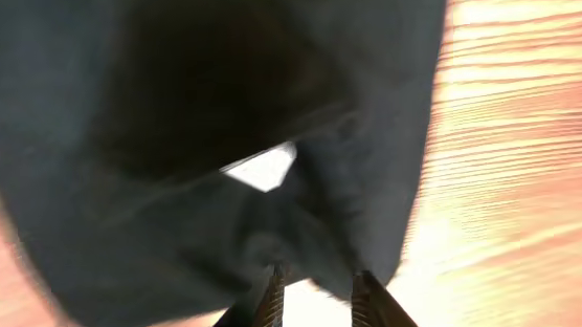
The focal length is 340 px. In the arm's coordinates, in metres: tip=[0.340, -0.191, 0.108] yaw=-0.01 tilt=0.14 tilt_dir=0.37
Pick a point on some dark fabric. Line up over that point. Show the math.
Dark fabric: pixel (148, 251)
Going straight down, the gripper lands at: (294, 144)
Gap right in the picture ≈ -0.096 m
Gap up in the picture ≈ -0.072 m
Picture right, in the arm's axes = (cos(yaw), sin(yaw)) = (cos(-0.01), sin(-0.01)) = (1.000, -0.010)
Picture up, in the arm's axes = (-sin(yaw), cos(yaw)) = (0.010, 1.000)
Move = gap right × picture right + gap up × picture up = -0.096 × (1.000, -0.010) + (-0.072) × (0.010, 1.000) = (-0.097, -0.071) m
Goal = tip + move = (0.340, -0.191) + (-0.097, -0.071) = (0.243, -0.262) m
Length of the move = √((-0.097)² + (-0.071)²) = 0.120 m
Lined up already (within 0.02 m)? 0.120 ≥ 0.02, so no
